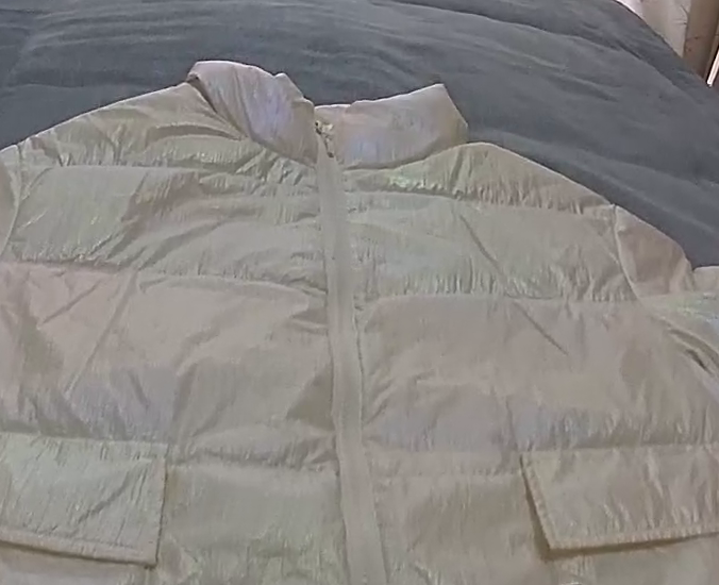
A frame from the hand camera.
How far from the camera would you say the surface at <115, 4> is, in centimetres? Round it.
It's 92 centimetres away.
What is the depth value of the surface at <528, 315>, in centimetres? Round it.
47 centimetres or so.
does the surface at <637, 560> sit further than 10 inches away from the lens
yes
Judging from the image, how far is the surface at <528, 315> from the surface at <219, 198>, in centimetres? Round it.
It comes to 25 centimetres.
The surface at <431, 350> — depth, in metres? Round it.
It's roughly 0.43 metres from the lens.
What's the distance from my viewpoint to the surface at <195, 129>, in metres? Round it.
About 0.53 metres.
